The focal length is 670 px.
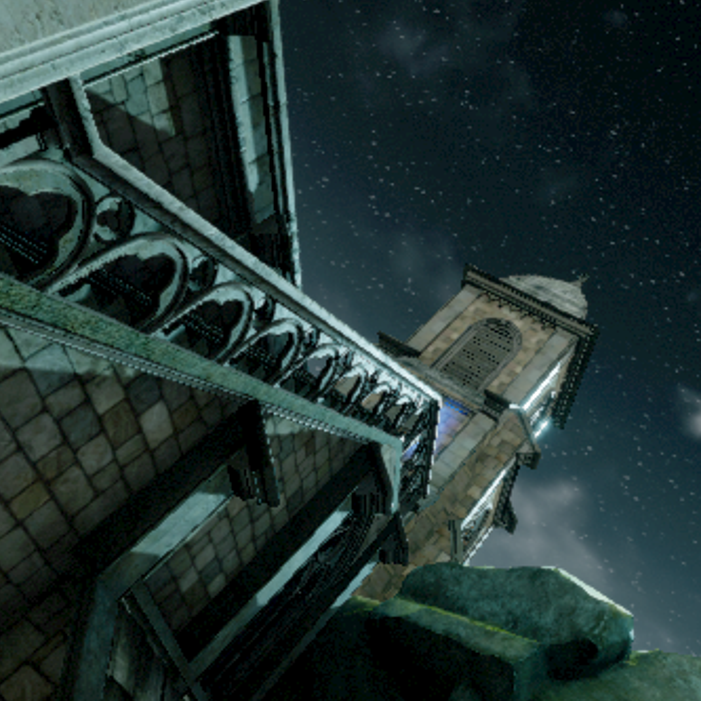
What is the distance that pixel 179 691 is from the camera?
894 centimetres

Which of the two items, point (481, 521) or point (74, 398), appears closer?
point (74, 398)

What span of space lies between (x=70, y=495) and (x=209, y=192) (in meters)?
4.88

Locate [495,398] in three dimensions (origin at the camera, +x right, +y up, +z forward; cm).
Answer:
(459, -160, 2062)

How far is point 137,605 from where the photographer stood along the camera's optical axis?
719 centimetres

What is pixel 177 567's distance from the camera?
834cm

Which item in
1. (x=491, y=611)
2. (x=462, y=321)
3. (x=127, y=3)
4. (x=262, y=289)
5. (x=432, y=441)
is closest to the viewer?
(x=127, y=3)

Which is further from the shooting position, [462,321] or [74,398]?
[462,321]

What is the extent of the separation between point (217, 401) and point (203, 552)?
2.41m

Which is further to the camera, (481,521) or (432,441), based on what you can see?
(481,521)

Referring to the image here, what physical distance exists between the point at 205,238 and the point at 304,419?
3.69m

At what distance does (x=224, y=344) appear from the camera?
23.2ft

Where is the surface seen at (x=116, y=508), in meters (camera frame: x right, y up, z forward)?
(-2.33, -1.64, 6.92)

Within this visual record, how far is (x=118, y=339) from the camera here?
18.7ft

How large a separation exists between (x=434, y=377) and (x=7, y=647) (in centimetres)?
1741

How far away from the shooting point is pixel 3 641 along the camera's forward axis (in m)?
6.06

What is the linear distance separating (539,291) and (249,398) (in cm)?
2197

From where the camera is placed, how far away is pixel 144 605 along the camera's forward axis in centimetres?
725

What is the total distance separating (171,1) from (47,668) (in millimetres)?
5283

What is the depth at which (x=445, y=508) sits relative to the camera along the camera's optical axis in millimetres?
19227

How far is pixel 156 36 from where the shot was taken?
434cm

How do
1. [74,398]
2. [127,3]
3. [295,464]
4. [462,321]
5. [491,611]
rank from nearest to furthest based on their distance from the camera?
[127,3] → [74,398] → [295,464] → [491,611] → [462,321]

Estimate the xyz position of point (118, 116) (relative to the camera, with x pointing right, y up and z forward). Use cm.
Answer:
(-251, 251, 817)
